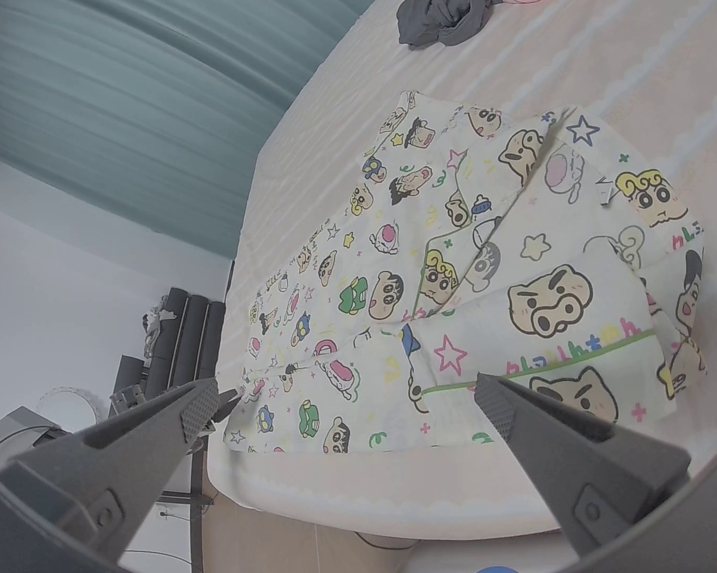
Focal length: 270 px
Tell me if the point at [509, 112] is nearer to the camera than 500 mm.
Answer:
yes
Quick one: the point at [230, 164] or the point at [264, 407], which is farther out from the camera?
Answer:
the point at [230, 164]
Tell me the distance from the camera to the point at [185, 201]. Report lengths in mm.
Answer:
approx. 1852 mm
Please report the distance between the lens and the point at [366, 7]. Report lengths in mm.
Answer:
approx. 953 mm
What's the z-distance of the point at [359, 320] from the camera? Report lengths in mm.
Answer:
approx. 303 mm
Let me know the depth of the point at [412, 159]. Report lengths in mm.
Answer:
approx. 310 mm
